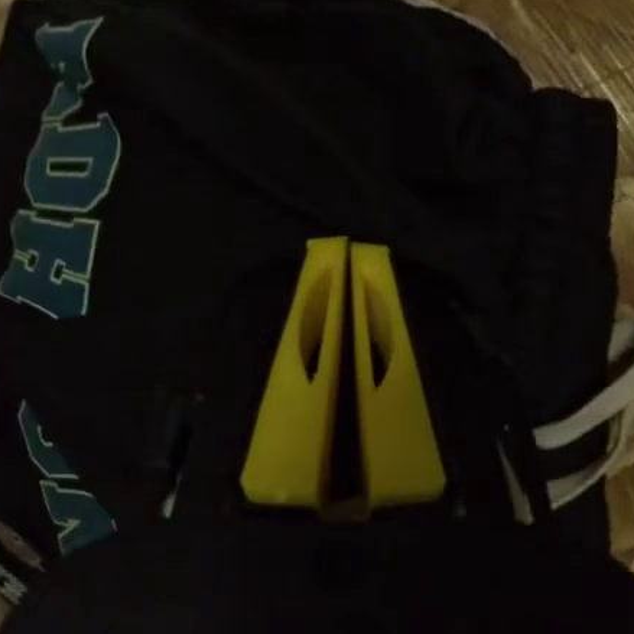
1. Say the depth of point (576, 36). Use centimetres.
15.2
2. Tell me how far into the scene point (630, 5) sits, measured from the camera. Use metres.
0.138
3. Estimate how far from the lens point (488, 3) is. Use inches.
6.6
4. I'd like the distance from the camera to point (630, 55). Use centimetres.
14.3
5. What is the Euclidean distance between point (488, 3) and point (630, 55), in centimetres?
8.5
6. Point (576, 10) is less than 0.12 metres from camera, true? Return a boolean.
false
